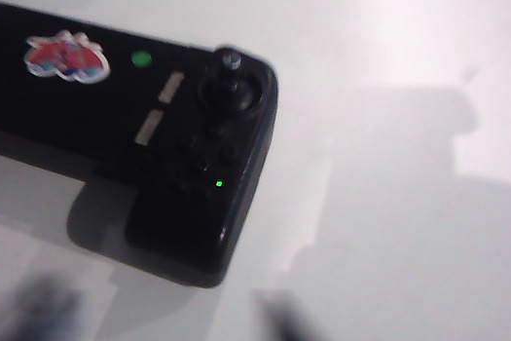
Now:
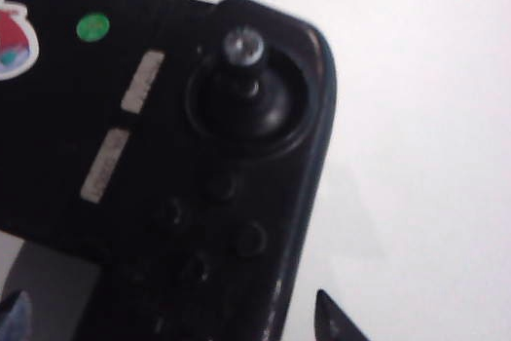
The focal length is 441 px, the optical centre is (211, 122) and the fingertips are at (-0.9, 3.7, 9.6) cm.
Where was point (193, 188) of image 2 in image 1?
[201, 132]
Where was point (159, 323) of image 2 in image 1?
[183, 185]
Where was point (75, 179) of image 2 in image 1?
[130, 134]
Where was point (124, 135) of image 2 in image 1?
[160, 113]
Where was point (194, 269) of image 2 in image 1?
[200, 164]
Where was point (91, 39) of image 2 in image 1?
[141, 65]
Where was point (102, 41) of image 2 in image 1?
[147, 67]
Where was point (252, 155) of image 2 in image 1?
[233, 118]
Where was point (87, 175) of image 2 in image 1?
[138, 132]
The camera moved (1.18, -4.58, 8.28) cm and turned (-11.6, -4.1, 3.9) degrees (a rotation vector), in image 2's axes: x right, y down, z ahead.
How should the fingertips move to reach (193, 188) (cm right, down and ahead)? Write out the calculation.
In image 1: (201, 132)
Lens distortion: small
Without the rotation = (201, 132) rotated by (11.6, 4.1, -3.9) degrees = (230, 41)
Disparity in y = 41 − 188 = -147 px
Pixels from centre = 41 − 122 = -81 px
Depth = (focal length × move down − pixels from centre × move ahead) ÷ disparity = (441 × (-4.58) − (-81) × 8.28) ÷ (-147) = (-2019.78 − (-670.68)) ÷ (-147) = -1349.1 ÷ (-147) = 9.2 cm
Right of the camera = (x − centre x) × depth ÷ focal length = (193 − 211) × 9.2 ÷ 441 = -0.4 cm
Down from the camera = (y − centre y) × depth ÷ focal length = (188 − 122) × 9.2 ÷ 441 = 1.4 cm
Offset = (right, down, depth) − fingertips = (-0.4, 1.4, 9.2) − (-0.9, 3.7, 9.6) = (0.5, -2.3, -0.4) cm
Would the fingertips close on that exact spot? no
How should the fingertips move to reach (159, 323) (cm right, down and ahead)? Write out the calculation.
In image 1: (183, 185)
Lens distortion: small
Without the rotation = (183, 185) rotated by (11.6, 4.1, -3.9) degrees = (216, 96)
Disparity in y = 96 − 323 = -227 px
Pixels from centre = 96 − 122 = -26 px
Depth = (focal length × move down − pixels from centre × move ahead) ÷ disparity = (441 × (-4.58) − (-26) × 8.28) ÷ (-227) = (-2019.78 − (-215.28)) ÷ (-227) = -1804.5 ÷ (-227) = 7.9 cm
Right of the camera = (x − centre x) × depth ÷ focal length = (159 − 211) × 7.9 ÷ 441 = -0.9 cm
Down from the camera = (y − centre y) × depth ÷ focal length = (323 − 122) × 7.9 ÷ 441 = 3.6 cm
Offset = (right, down, depth) − fingertips = (-0.9, 3.6, 7.9) − (-0.9, 3.7, 9.6) = (0.0, -0.1, -1.7) cm
Would the fingertips close on that exact spot? yes
